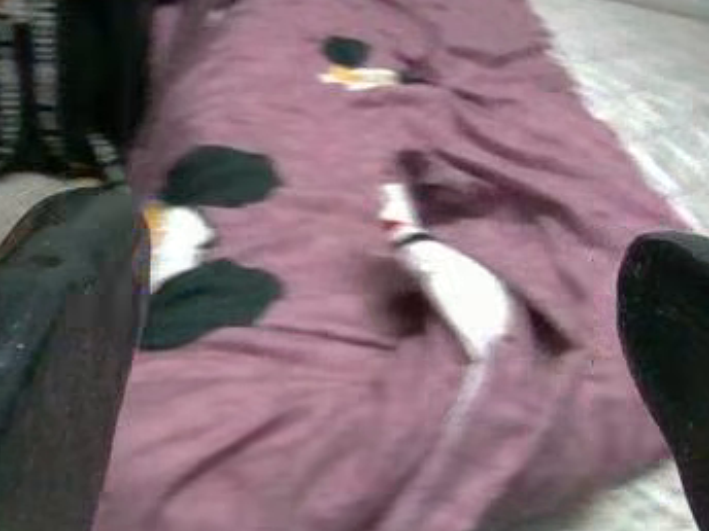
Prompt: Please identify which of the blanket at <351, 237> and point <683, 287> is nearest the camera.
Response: Point <683, 287>.

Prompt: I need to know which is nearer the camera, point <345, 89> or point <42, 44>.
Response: Point <345, 89>.

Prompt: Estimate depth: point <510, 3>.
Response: 116.9 centimetres.

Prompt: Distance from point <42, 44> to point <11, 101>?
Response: 9.7 centimetres.

